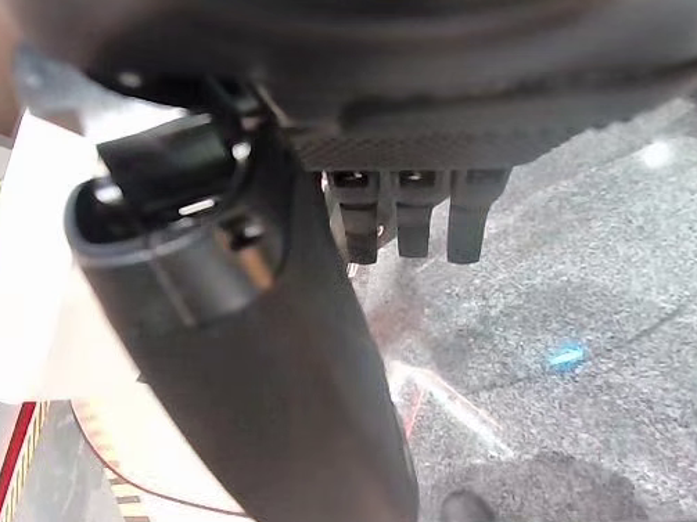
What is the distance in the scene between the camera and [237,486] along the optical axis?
8.0 cm

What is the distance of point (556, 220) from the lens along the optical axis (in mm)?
561

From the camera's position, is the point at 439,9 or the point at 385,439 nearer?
the point at 439,9

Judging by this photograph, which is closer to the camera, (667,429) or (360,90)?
(360,90)

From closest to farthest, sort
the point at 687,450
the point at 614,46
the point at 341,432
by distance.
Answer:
the point at 614,46 → the point at 341,432 → the point at 687,450

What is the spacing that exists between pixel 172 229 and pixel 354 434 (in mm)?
53

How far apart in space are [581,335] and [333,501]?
504mm

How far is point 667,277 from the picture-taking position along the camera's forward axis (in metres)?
0.47

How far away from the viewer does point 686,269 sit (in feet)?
1.51

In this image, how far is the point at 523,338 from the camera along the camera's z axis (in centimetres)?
53.6

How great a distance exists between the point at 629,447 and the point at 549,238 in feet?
0.89

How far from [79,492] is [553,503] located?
1.41 m

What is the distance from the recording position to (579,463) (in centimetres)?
45.9

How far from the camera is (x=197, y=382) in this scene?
0.221ft

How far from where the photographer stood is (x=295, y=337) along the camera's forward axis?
0.232ft

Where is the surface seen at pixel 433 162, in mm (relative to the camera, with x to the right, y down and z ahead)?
(16, -18, 77)

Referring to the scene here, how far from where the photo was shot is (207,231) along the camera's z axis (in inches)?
2.30

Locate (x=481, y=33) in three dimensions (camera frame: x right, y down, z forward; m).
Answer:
(0.016, -0.028, 0.052)

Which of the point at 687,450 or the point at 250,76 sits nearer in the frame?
the point at 250,76

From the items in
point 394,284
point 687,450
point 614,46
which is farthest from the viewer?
point 394,284

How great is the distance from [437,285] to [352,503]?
0.56 metres

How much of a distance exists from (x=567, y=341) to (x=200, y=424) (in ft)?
1.74

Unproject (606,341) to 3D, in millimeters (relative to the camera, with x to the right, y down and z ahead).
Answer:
(309, 97, 479)
